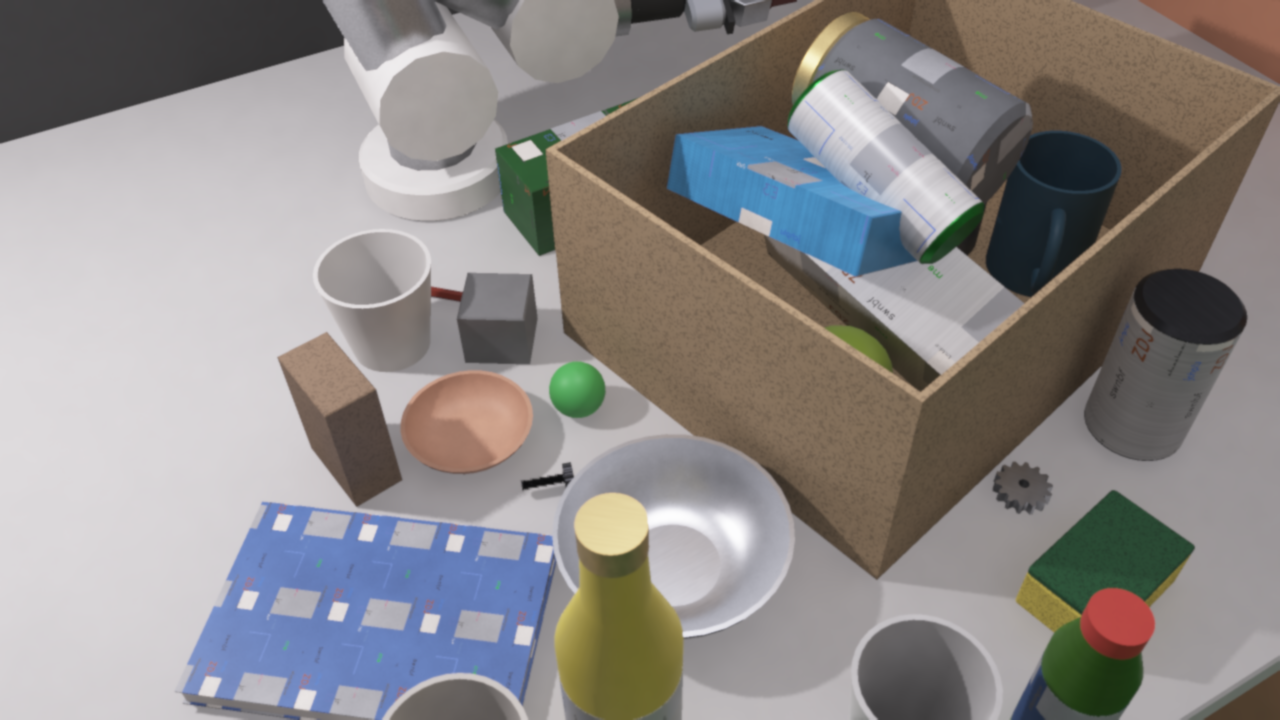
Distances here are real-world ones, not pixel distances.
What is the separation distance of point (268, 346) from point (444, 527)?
0.236 meters

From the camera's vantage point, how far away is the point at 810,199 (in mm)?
703

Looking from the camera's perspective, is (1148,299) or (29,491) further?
(29,491)

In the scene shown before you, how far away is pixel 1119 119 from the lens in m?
0.853

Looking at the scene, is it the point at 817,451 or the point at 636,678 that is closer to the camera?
the point at 636,678

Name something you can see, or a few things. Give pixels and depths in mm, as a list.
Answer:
- gear (1022,487): 731 mm
- can (884,164): 695 mm

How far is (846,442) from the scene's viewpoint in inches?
25.25

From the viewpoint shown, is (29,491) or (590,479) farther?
(29,491)

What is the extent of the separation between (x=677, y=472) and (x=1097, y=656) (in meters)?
0.286

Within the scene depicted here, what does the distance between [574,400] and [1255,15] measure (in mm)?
771

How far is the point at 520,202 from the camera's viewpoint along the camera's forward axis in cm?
89.3

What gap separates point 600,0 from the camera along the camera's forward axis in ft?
3.016

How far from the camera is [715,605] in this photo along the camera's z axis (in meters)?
0.680

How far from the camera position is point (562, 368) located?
2.534ft

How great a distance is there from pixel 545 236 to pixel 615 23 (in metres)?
0.198

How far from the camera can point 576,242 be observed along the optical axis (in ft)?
2.484

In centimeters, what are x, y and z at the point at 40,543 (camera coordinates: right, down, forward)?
(-38.9, 11.9, 72.6)

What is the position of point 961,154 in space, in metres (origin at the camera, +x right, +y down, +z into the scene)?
(0.205, -0.131, 0.712)
